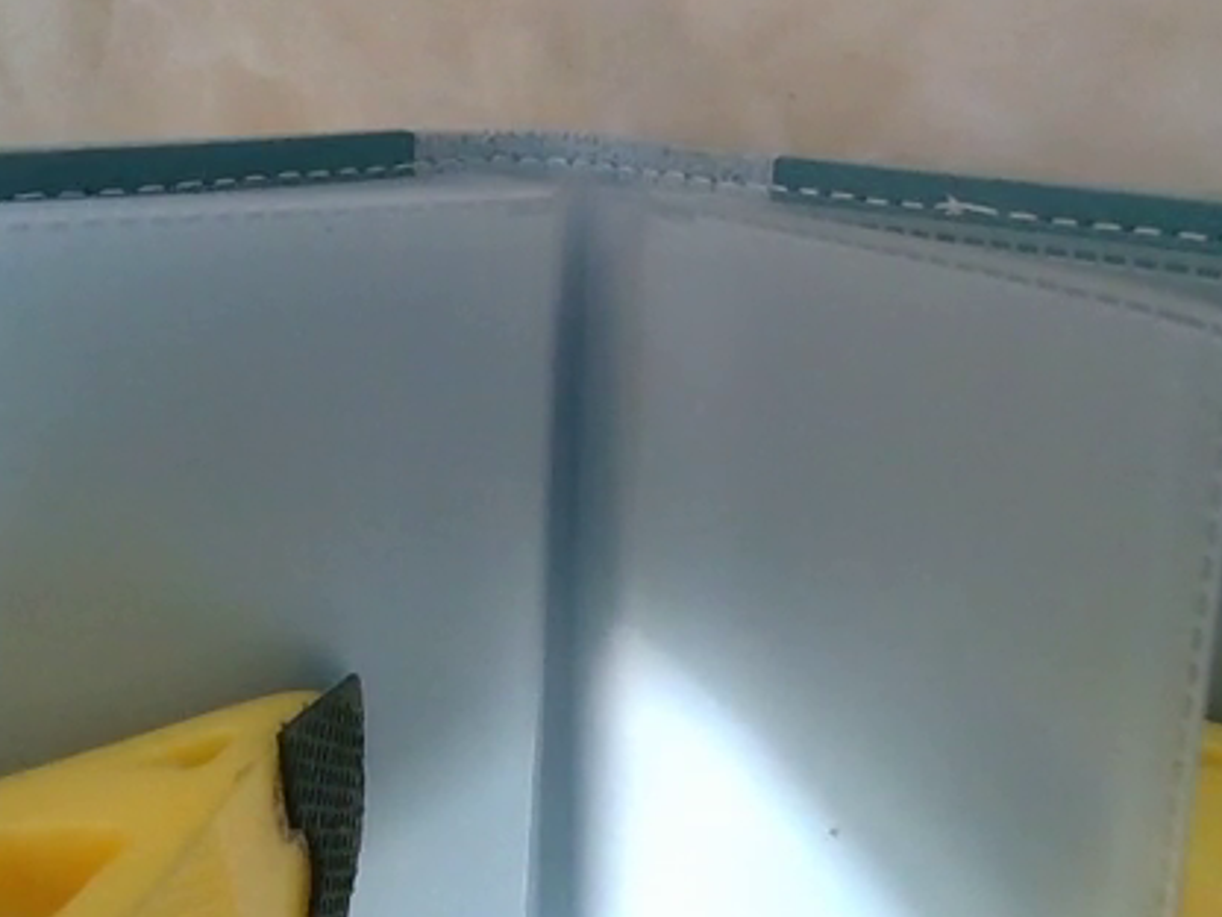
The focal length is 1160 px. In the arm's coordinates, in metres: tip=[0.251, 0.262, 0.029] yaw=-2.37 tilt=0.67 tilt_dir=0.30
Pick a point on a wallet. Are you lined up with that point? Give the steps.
Wallet: pixel (791, 542)
Going straight down, the gripper lands at: (692, 749)
Gap right in the picture ≈ 0.010 m
Gap up in the picture ≈ 0.020 m
Picture right, in the arm's axes = (cos(yaw), sin(yaw)) = (cos(-2.37), sin(-2.37)) = (-0.717, -0.697)
Picture up, in the arm's axes = (-sin(yaw), cos(yaw)) = (0.697, -0.717)
Move = gap right × picture right + gap up × picture up = 0.010 × (-0.717, -0.697) + 0.020 × (0.697, -0.717) = (0.007, -0.021) m
New position = tip + move = (0.251, 0.262) + (0.007, -0.021) = (0.258, 0.241) m
Distance to move = √(0.007² + (-0.021)²) = 0.022 m
Lined up (within 0.02 m)? 0.022 ≥ 0.02, so no
